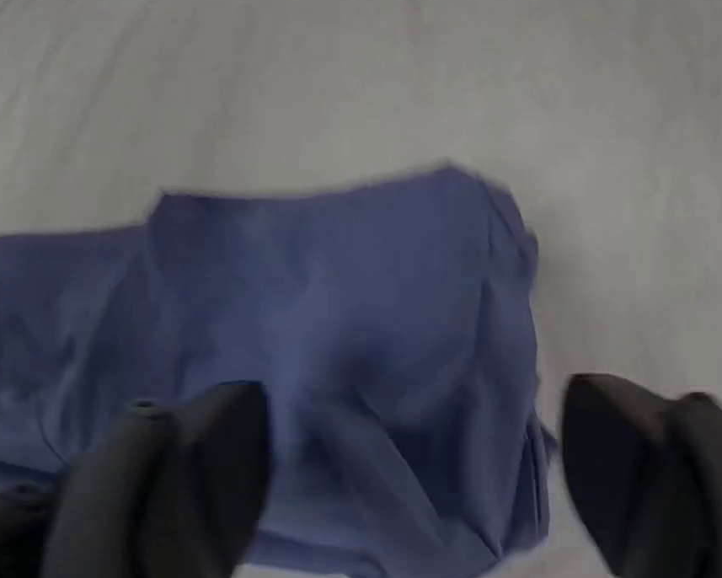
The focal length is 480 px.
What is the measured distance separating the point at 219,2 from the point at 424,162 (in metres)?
0.305

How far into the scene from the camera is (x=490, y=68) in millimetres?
279

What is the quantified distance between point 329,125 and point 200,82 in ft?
0.441

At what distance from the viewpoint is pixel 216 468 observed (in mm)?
92

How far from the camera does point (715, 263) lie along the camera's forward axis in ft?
0.636

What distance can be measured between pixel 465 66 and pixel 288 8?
18.4cm

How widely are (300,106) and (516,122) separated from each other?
14.5cm

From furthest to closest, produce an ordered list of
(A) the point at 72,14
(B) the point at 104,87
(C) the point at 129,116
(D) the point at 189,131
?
(A) the point at 72,14 → (B) the point at 104,87 → (C) the point at 129,116 → (D) the point at 189,131

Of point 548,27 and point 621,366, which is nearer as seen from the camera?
point 621,366

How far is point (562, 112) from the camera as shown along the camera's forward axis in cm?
25.3

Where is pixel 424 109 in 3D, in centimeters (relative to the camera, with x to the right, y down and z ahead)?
(3.8, -11.0, 27.8)

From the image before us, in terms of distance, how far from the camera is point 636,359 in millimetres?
191

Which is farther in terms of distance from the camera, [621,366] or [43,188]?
[43,188]

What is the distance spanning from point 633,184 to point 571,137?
0.047 metres

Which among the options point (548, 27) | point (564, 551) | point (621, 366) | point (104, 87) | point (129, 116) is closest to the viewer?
point (564, 551)

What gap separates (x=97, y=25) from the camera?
0.458m

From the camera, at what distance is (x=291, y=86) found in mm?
317

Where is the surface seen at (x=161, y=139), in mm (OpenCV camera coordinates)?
(-150, -103, 325)

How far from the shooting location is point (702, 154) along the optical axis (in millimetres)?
216

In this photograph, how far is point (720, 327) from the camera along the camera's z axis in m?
0.183

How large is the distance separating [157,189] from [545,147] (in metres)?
0.250

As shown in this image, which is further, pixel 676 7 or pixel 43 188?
pixel 43 188

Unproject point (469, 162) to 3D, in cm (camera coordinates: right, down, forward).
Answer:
(6.1, -7.0, 25.5)
